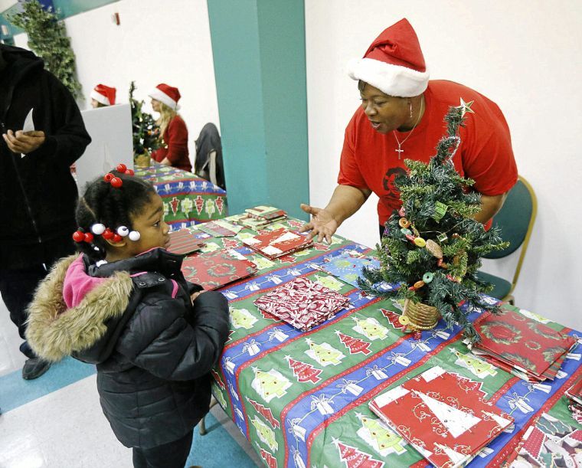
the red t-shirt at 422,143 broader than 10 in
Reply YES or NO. YES.
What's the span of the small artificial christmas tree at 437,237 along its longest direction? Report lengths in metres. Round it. 0.54 m.
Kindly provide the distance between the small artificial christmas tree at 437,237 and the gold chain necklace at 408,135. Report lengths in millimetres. 503 mm.
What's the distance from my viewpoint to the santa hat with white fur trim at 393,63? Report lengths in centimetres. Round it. 142 cm.
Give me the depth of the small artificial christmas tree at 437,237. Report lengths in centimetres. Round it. 121 cm.
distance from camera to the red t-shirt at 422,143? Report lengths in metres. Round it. 1.58 m.
